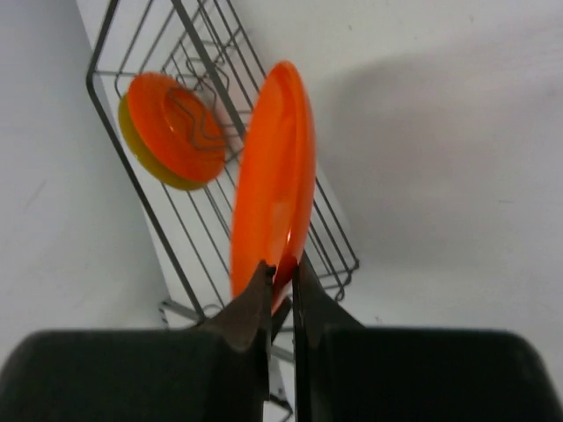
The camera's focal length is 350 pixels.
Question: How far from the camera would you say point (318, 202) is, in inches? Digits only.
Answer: 16.2

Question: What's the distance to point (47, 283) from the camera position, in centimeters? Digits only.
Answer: 72.4

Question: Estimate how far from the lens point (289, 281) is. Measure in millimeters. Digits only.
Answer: 132

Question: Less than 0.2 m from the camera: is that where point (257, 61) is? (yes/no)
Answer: No

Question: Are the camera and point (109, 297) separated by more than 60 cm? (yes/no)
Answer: Yes

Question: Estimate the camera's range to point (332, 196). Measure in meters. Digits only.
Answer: 0.398

